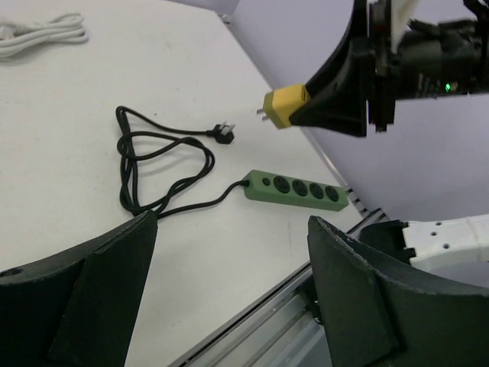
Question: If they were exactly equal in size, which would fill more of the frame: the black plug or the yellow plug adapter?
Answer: The yellow plug adapter.

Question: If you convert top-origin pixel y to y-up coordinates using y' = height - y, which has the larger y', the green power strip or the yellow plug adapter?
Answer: The yellow plug adapter.

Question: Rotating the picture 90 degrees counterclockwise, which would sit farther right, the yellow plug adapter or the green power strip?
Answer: The green power strip.

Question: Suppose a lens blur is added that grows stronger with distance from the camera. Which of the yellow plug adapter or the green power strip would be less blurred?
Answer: The yellow plug adapter.

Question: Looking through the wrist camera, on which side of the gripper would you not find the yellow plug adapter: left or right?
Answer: Left.

